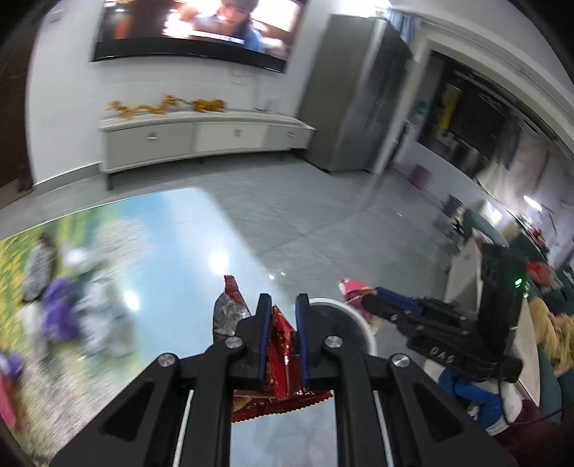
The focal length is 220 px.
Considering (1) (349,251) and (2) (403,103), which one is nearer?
(1) (349,251)

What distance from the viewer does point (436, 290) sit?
1.17 m

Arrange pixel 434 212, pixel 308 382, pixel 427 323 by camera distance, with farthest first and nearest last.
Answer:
pixel 434 212 → pixel 427 323 → pixel 308 382

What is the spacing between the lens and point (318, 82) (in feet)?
5.68

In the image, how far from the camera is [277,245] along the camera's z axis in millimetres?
1070

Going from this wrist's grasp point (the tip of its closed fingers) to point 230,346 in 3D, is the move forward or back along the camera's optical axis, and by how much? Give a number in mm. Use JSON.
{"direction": "back", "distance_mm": 58}

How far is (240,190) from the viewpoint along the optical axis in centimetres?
137.4

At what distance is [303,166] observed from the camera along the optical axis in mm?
2043

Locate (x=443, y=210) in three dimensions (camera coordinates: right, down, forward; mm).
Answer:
(2400, -477, 2672)

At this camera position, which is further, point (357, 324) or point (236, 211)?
point (236, 211)

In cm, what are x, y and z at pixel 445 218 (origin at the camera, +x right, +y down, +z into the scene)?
(225.3, -33.3, 247.7)

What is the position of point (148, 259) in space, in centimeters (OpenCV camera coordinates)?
(-18.8, 2.4, 26.3)

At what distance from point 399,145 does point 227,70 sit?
9.439ft

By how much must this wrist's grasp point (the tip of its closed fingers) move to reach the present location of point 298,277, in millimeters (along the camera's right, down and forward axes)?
(62, 121, 819)

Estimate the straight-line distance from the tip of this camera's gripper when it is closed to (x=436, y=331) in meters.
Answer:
0.13

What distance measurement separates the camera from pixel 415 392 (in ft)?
0.17

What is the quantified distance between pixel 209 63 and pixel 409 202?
2496 millimetres

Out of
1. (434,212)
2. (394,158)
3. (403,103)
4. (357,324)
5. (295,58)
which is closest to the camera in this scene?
(357,324)

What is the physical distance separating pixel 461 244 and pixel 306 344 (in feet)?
9.43

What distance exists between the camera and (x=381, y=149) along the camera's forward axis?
242.0cm

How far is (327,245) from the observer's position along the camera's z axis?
1.19 m

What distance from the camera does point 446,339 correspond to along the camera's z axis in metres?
0.12

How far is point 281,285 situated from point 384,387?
840 mm

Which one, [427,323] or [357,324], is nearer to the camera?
[427,323]

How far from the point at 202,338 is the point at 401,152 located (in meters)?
4.09

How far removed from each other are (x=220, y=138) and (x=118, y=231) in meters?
1.34

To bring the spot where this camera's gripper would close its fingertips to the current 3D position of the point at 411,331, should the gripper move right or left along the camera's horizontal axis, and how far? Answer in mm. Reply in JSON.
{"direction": "right", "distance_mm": 100}
